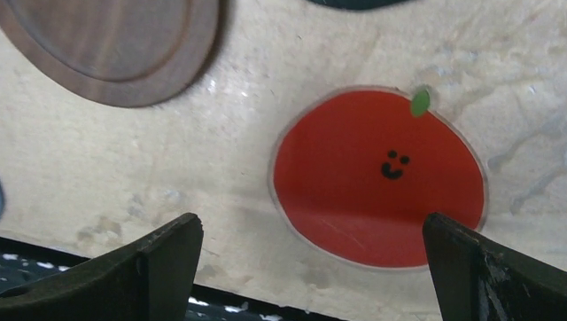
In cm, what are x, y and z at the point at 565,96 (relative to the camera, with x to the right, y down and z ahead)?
(9.4, -2.2, 12.1)

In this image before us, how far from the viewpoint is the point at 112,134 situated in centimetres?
17.0

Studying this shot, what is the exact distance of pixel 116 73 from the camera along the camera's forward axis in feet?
0.490

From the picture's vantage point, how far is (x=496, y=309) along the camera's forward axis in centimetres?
8.5

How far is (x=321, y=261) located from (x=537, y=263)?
10.3 centimetres

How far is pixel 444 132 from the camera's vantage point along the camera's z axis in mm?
136

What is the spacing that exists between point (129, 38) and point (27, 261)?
152 mm

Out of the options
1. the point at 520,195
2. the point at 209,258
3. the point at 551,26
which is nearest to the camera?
the point at 551,26

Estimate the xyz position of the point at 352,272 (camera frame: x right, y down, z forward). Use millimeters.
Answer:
(32, 53, 176)

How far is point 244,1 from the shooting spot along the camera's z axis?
0.435 ft

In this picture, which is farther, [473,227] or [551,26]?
[473,227]

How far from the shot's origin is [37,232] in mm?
211

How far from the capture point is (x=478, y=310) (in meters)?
0.095

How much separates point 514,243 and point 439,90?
0.243 feet

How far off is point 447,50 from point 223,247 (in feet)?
0.427

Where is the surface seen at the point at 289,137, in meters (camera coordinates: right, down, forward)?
(0.003, -0.009, 0.152)

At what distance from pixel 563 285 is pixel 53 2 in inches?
6.90

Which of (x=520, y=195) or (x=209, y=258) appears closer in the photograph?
(x=520, y=195)

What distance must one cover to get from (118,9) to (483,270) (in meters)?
0.141

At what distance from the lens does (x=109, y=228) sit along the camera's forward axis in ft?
0.648

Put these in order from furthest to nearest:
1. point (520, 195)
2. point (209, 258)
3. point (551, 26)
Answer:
1. point (209, 258)
2. point (520, 195)
3. point (551, 26)

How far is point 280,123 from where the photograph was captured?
15.0cm

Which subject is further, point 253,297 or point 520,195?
point 253,297
